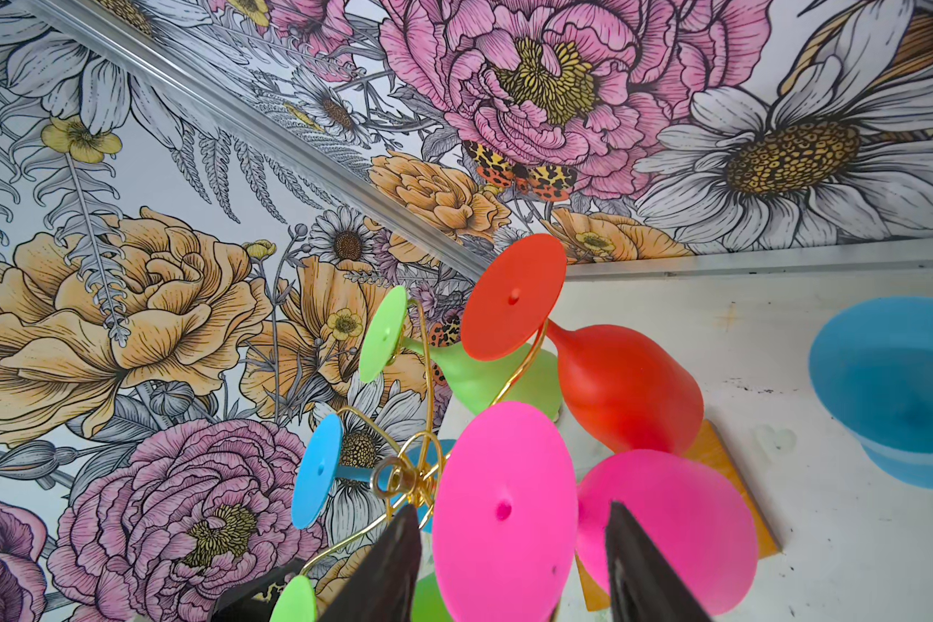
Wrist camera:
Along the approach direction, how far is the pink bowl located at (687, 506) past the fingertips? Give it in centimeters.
about 6.3 centimeters
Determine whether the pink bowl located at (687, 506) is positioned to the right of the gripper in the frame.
yes
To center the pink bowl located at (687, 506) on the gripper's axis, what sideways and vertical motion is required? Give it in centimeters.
9.1 centimeters to the right, then 7.8 centimeters down
